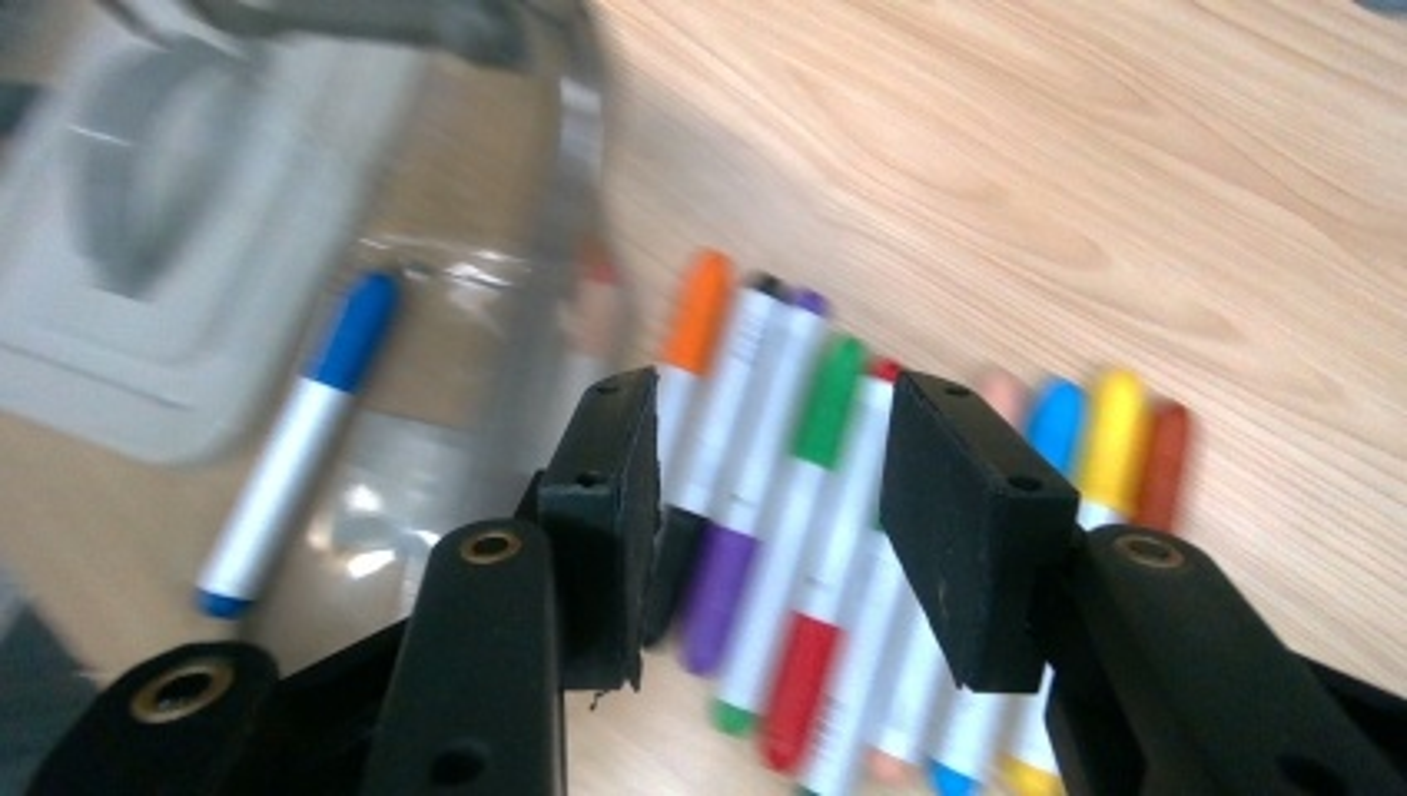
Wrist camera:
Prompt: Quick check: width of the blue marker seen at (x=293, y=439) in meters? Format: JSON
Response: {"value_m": 0.019}

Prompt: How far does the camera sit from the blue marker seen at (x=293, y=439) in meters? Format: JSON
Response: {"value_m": 0.265}

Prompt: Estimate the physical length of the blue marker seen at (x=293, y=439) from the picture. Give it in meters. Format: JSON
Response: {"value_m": 0.138}

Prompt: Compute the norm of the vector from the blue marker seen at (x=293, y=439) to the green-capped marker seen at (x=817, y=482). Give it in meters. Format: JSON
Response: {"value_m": 0.191}

